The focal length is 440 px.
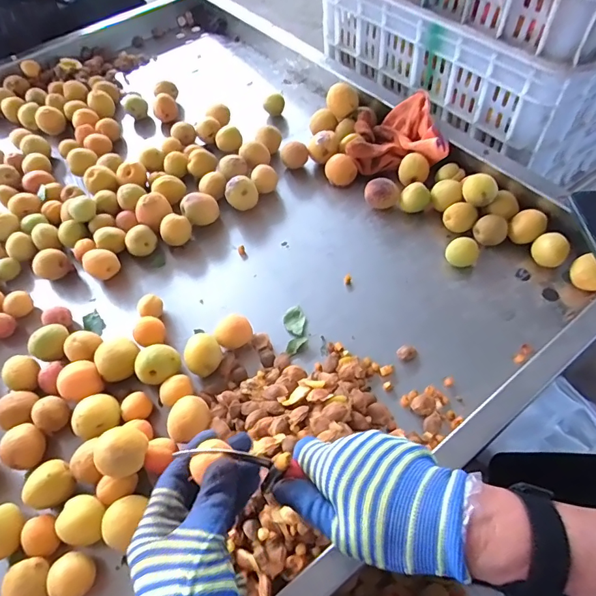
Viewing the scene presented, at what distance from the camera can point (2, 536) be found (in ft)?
1.293

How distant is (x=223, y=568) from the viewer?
26.4cm

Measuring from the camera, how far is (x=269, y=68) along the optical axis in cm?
91.1

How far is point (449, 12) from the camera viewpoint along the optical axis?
2.098ft

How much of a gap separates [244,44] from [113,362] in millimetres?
756

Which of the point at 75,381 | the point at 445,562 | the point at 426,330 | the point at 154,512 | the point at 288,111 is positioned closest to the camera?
the point at 445,562

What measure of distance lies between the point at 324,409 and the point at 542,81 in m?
0.510

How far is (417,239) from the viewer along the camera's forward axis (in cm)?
60.6

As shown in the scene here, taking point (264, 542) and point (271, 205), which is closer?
point (264, 542)

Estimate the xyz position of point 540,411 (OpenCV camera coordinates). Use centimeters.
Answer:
(37.6, 17.5, 68.5)

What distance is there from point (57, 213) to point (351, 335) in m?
0.455

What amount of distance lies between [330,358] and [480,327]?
0.182 m

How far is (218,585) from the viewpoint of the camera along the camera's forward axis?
25.7 cm

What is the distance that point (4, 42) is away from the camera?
1.062m

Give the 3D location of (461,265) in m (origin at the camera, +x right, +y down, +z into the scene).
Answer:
(0.208, -0.041, 0.561)

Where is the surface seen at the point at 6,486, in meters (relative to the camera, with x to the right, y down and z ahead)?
(-0.298, 0.192, 0.451)

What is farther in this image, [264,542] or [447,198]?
[447,198]

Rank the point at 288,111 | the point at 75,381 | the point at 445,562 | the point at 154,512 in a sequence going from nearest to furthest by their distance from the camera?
1. the point at 445,562
2. the point at 154,512
3. the point at 75,381
4. the point at 288,111

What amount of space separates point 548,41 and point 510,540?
584mm

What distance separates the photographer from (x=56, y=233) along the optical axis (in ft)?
2.008

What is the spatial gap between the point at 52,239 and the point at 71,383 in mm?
247

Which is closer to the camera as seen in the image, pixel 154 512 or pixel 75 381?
pixel 154 512

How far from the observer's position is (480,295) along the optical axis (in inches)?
21.37
